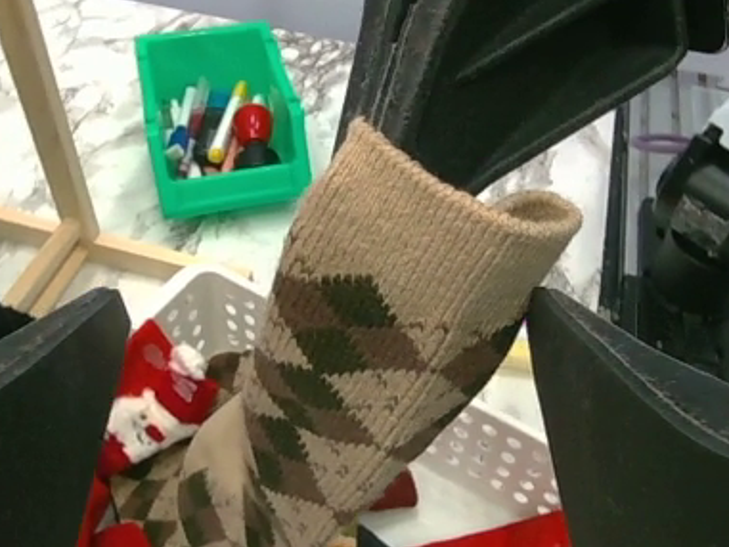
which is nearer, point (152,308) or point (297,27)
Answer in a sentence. Of point (152,308) and point (297,27), the one in front from the camera's view is point (152,308).
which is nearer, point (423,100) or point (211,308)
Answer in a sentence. Of point (423,100) and point (211,308), the one in front from the camera's view is point (423,100).
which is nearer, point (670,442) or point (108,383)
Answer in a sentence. Of point (670,442) and point (108,383), the one in front from the camera's view is point (670,442).
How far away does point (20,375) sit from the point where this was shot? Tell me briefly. The photo places point (20,375) at a depth of 10.3 cm.
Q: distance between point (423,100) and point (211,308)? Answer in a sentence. A string stretched from point (423,100) to point (211,308) would measure 38.1 cm.
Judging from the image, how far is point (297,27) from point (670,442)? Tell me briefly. The distance from point (297,27) to point (670,442) is 83.0 cm.
